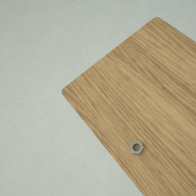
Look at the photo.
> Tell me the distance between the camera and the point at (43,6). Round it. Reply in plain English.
In camera coordinates, the point at (43,6) has a depth of 60 centimeters.
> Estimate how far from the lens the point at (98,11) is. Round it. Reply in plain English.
From the viewpoint of this photo, the point at (98,11) is 54 centimeters away.
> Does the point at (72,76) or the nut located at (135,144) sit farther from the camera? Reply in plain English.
Between the nut located at (135,144) and the point at (72,76), the one that lies farther from the camera is the point at (72,76).
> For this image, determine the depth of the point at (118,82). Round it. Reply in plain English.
The distance between the lens and the point at (118,82) is 43 centimeters.
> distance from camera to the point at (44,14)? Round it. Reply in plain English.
The camera is separated from the point at (44,14) by 59 centimeters.
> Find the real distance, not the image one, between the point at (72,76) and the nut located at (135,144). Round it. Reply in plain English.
The distance separating the point at (72,76) and the nut located at (135,144) is roughly 20 centimeters.
